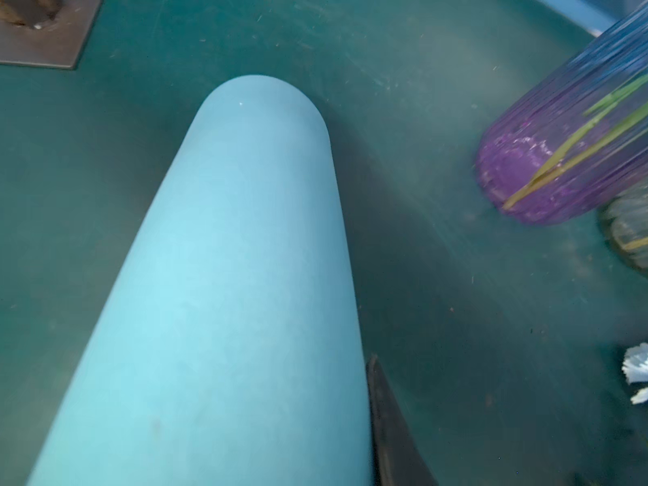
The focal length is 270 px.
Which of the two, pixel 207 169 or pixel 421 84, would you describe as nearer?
pixel 207 169

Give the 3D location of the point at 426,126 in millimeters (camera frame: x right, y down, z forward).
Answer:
(111, -117, 282)

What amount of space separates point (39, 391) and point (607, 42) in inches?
17.09

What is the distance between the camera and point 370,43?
1.023ft

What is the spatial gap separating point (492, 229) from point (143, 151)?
339mm

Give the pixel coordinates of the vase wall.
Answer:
[226, 294]

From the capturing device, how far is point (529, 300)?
0.235 m

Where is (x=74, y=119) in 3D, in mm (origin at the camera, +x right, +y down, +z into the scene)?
(-238, -111, 272)

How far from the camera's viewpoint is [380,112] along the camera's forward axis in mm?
284

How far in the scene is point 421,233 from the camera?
0.248m

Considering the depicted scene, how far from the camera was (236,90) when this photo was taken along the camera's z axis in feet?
0.460

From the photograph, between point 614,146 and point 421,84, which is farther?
point 421,84

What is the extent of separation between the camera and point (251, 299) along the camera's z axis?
6.6cm

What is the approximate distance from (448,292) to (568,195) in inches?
4.61

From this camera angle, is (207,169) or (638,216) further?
(638,216)

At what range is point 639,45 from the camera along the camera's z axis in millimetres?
139

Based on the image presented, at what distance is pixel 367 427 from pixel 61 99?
381 mm

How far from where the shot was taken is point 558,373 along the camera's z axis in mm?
219
